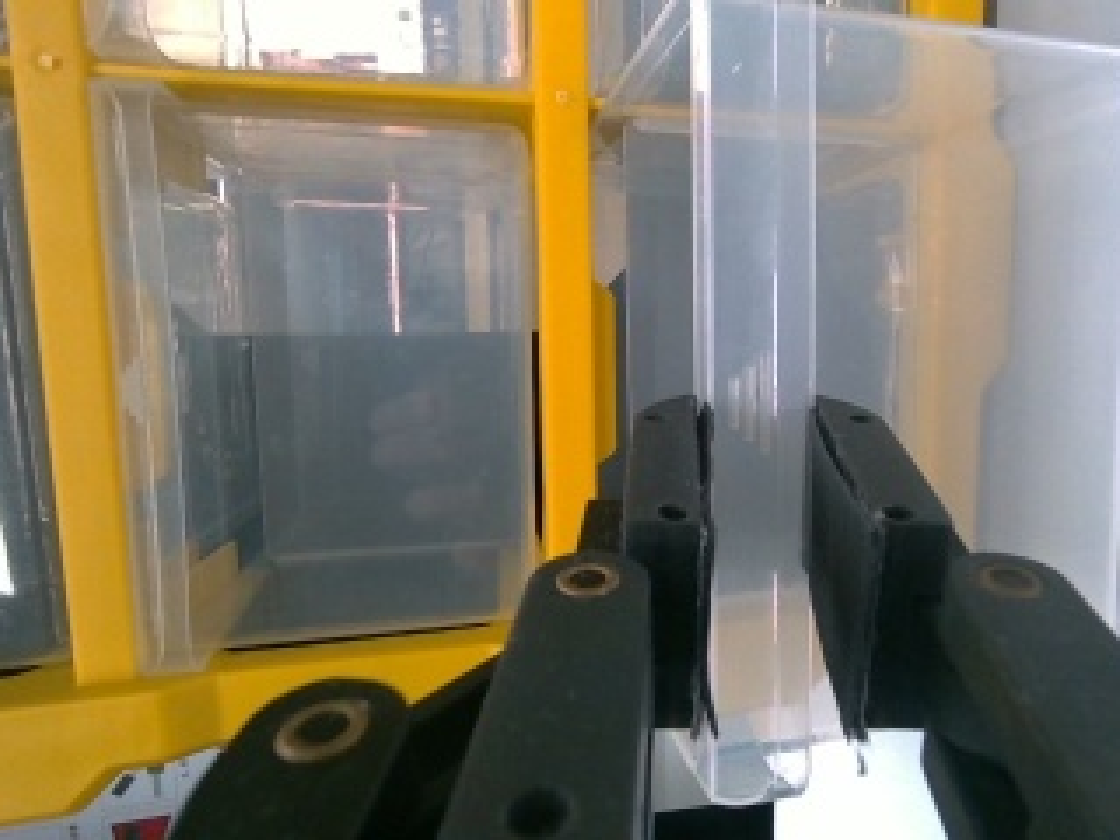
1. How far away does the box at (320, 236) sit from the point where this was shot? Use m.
about 0.16 metres
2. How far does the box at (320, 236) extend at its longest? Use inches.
about 4 inches
